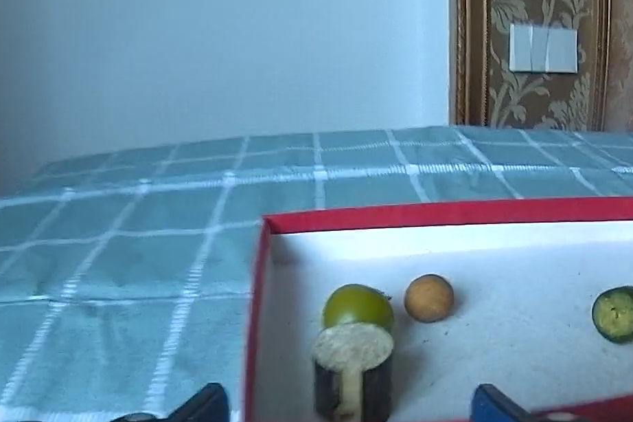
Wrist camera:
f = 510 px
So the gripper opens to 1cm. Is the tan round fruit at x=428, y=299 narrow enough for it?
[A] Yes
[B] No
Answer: B
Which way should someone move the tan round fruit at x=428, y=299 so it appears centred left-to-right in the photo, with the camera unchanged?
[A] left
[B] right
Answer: A
